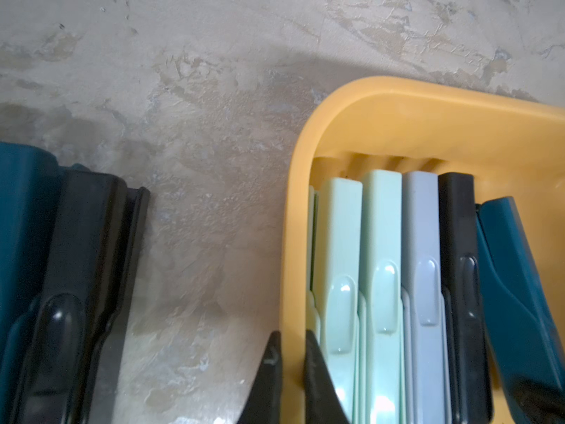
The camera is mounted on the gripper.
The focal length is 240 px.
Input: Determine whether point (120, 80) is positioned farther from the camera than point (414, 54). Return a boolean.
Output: False
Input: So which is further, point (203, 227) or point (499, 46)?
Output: point (499, 46)
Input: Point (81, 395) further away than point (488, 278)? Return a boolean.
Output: False
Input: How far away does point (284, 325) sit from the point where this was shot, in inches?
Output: 3.2
